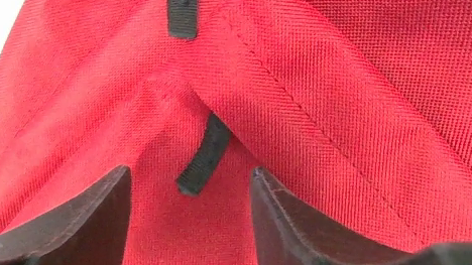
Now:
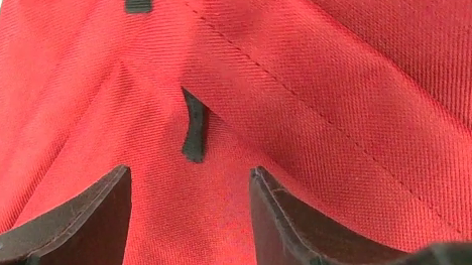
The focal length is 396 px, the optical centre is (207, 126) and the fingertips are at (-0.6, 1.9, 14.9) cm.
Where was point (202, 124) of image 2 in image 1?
[218, 157]
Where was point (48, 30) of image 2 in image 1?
[71, 37]
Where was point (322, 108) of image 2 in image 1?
[356, 159]
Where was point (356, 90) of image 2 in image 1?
[393, 146]
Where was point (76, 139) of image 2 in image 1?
[79, 154]
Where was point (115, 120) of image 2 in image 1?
[127, 139]
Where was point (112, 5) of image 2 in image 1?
[146, 23]
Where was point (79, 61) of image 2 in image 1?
[98, 74]
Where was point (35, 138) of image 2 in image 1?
[34, 147]
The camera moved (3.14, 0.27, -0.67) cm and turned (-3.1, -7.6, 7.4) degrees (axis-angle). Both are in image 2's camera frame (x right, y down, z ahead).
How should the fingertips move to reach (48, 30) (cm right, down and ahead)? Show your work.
Same point in image 1: (71, 37)
Lens distortion: small
With the camera's turn undone = (71, 37) rotated by (3.1, 7.6, -7.4) degrees = (115, 33)
Disparity in x = 115 - 48 = 67 px
Pixels from centre = 115 - 207 = -92 px
Depth = (focal length · move right - pixels from centre · move ahead) / disparity = (396 · 3.14 - (-92) · (-0.67)) / 67 = (1243.44 - 61.64) / 67 = 1181.8 / 67 = 17.6 cm
Right of the camera = (x - centre x) · depth / focal length = (48 - 207) · 17.6 / 396 = -7.1 cm
Down from the camera = (y - centre y) · depth / focal length = (30 - 126) · 17.6 / 396 = -4.3 cm
From the fingertips = (right, down, depth) - fingertips = (-7.1, -4.3, 17.6) - (-0.6, 1.9, 14.9) = (-6.5, -6.2, 2.7) cm
If I closed now, would that point be between the fingertips? no
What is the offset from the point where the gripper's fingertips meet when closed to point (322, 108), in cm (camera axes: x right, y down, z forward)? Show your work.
Same point in image 1: (356, 159)
Lens distortion: small
With the camera's turn undone = (356, 159) rotated by (3.1, 7.6, -7.4) degrees = (421, 115)
Disparity in x = 421 - 322 = 99 px
Pixels from centre = 421 - 207 = 214 px
Depth = (focal length · move right - pixels from centre · move ahead) / disparity = (396 · 3.14 - 214 · (-0.67)) / 99 = (1243.44 - (-143.38)) / 99 = 1386.82 / 99 = 14.0 cm
Right of the camera = (x - centre x) · depth / focal length = (322 - 207) · 14.0 / 396 = 4.1 cm
Down from the camera = (y - centre y) · depth / focal length = (108 - 126) · 14.0 / 396 = -0.6 cm
From the fingertips = (right, down, depth) - fingertips = (4.1, -0.6, 14.0) - (-0.6, 1.9, 14.9) = (4.7, -2.5, -0.9) cm
If I closed now, would that point be between the fingertips? no
